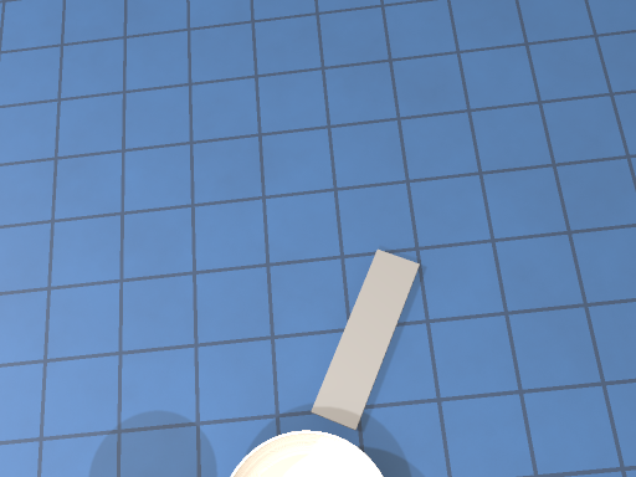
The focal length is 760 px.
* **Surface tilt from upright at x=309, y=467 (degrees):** 90°
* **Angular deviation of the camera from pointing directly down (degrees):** 22°
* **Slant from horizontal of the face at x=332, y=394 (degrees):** 0°
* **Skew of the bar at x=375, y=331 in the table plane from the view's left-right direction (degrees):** 67°
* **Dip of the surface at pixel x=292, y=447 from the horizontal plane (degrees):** 49°
